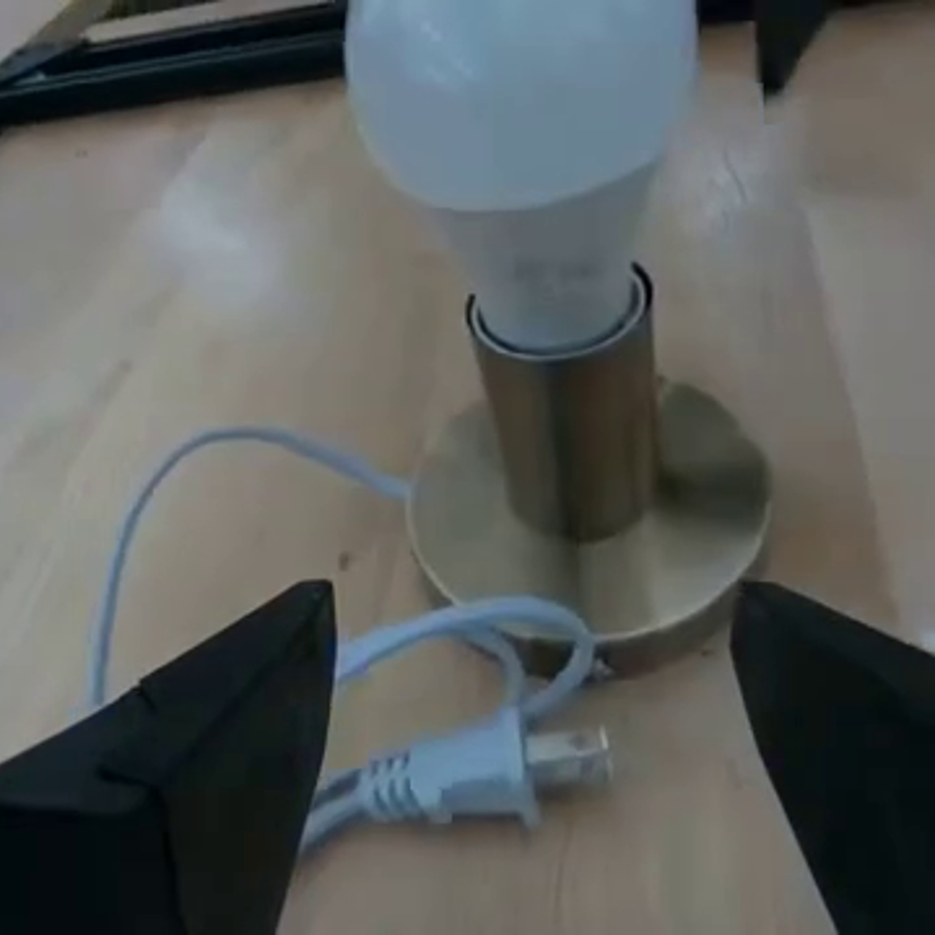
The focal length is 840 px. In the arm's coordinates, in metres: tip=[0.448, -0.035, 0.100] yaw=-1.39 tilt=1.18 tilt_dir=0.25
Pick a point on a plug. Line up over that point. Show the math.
Plug: pixel (492, 764)
Spot straight below the gripper: (579, 893)
Offset right in the picture ≈ -0.015 m
Offset up in the picture ≈ 0.021 m
Picture right, in the arm's axes = (cos(yaw), sin(yaw)) = (cos(-1.39), sin(-1.39)) = (0.180, -0.984)
Picture up, in the arm's axes = (-sin(yaw), cos(yaw)) = (0.984, 0.180)
Move = offset right · picture right + offset up · picture up = -0.015 · (0.180, -0.984) + 0.021 · (0.984, 0.180) = (0.018, 0.019) m
Target = tip + move = (0.448, -0.035) + (0.018, 0.019) = (0.466, -0.016) m
Length of the move = √(0.018² + 0.019²) = 0.026 m
Already lined up (within 0.02 m)? 0.026 ≥ 0.02, so no
